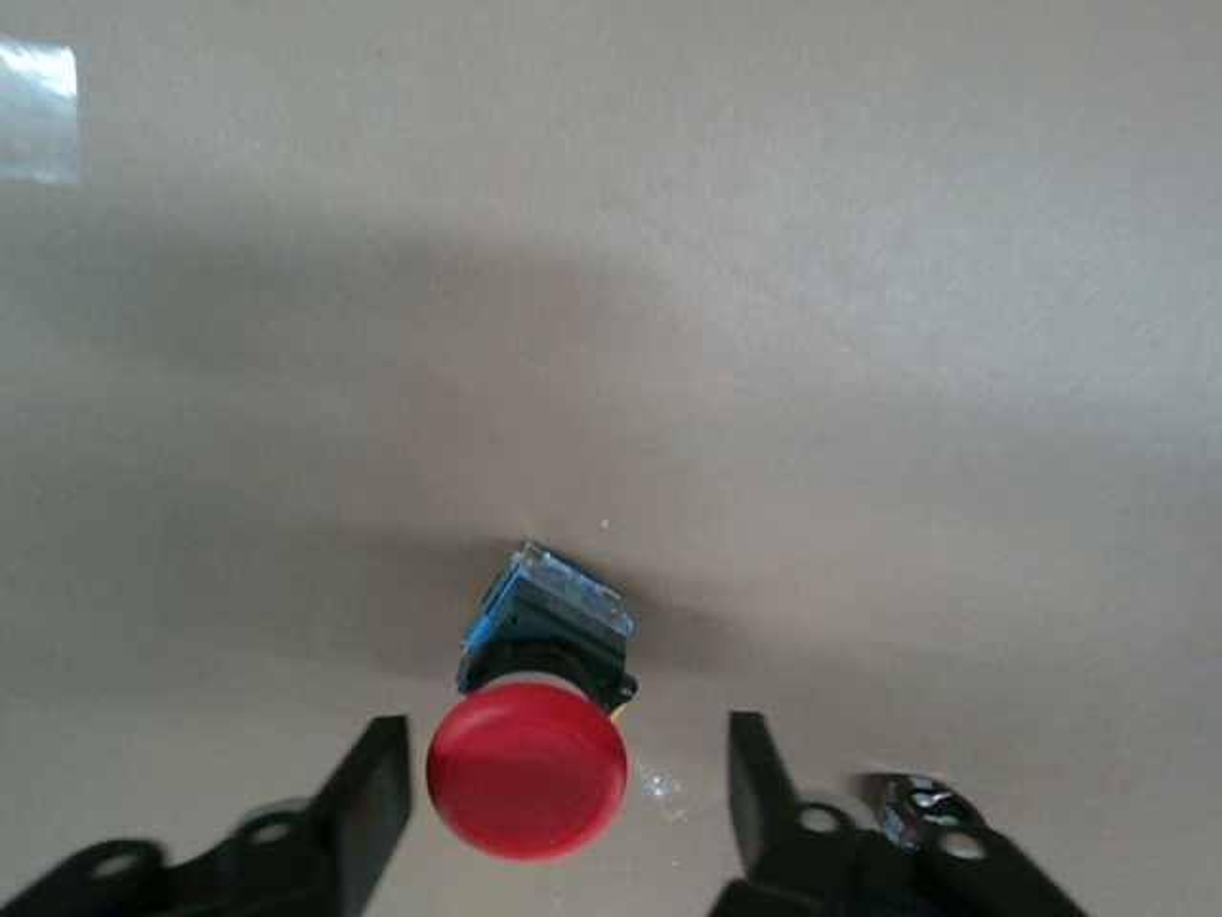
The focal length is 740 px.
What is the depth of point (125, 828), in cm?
22.8
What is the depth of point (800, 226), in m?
0.187
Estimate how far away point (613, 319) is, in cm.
19.1
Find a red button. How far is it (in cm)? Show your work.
Position in the image: (527, 763)
Edge pixels: (428, 771), (625, 771)
Size in pixels = 625 - 428 = 197 px
Actual size ≈ 3.7 cm
Distance = focal length × actual size / size in pixels = 740 × 3.7 / 197 = 13.9 cm
